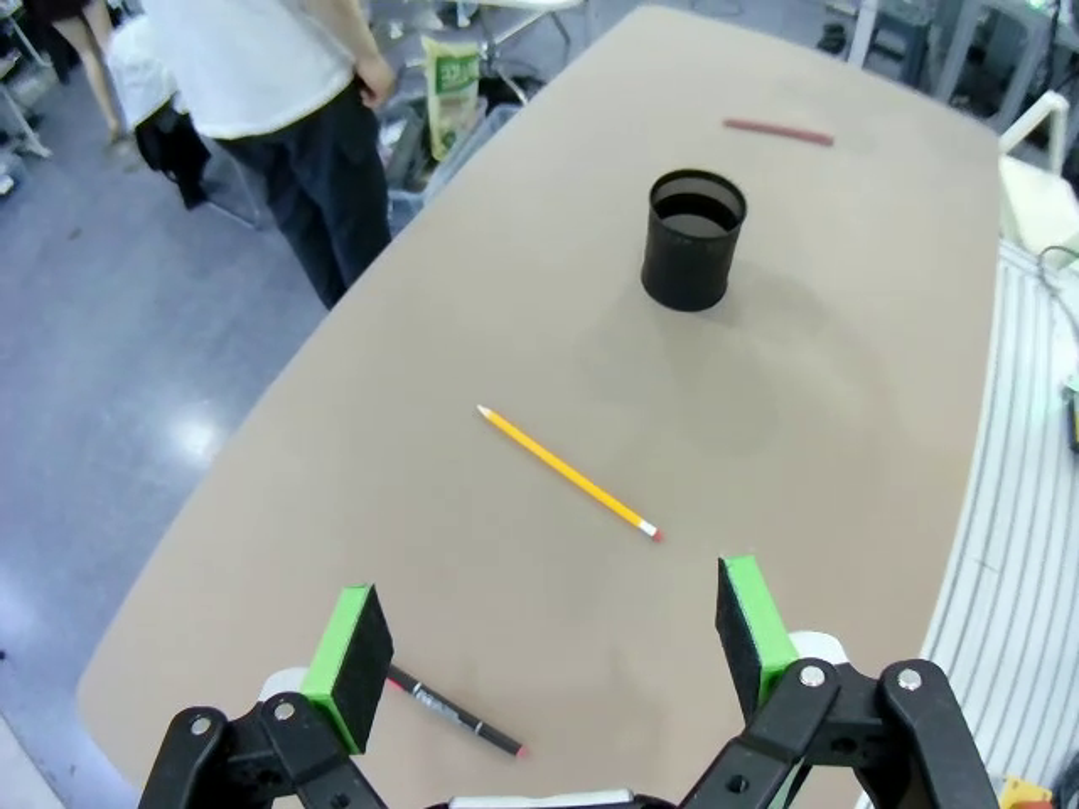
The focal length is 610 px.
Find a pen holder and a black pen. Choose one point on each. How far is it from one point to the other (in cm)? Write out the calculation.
Pen holder: pixel (695, 240), depth: about 45.8 cm
Black pen: pixel (454, 712), depth: about 39.3 cm
Difference in the image plane: about 39.2 cm
Depth difference = 45.8 - 39.3 = 6.5 cm
Total distance = sqrt(difference in the image plane^2 + depth difference^2) = sqrt(39.2^2 + 6.5^2) = 39.7 cm
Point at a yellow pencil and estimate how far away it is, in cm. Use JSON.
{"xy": [569, 471], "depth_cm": 47.6}
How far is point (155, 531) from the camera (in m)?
1.493
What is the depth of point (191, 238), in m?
2.004
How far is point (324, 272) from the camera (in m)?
1.352
